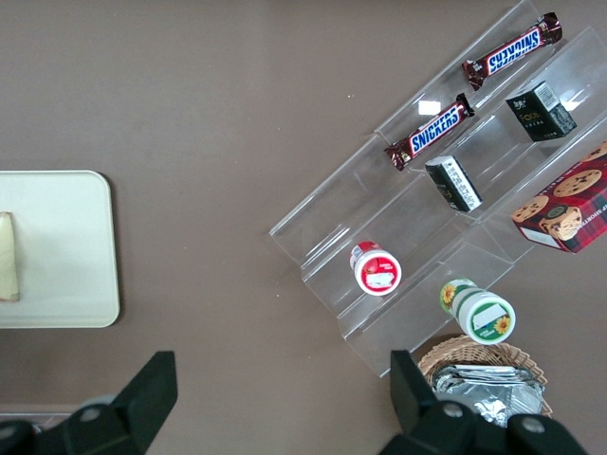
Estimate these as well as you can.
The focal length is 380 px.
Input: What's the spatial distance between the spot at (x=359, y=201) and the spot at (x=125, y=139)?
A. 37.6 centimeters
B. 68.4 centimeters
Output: A
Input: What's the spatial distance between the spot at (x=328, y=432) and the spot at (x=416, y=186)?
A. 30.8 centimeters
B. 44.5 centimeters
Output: B
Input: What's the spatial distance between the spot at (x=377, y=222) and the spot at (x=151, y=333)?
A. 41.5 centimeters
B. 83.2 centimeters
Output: A
